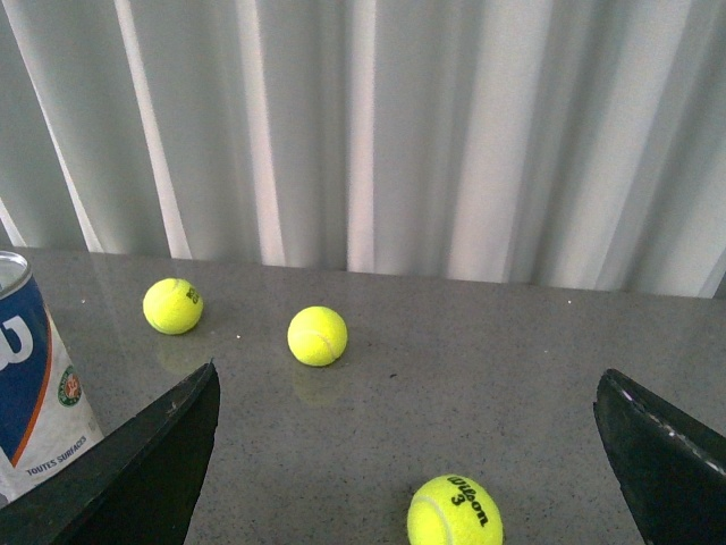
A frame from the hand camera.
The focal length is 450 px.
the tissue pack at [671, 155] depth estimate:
can't see any tissue pack
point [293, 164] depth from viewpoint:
63.9 centimeters
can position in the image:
[34, 387]
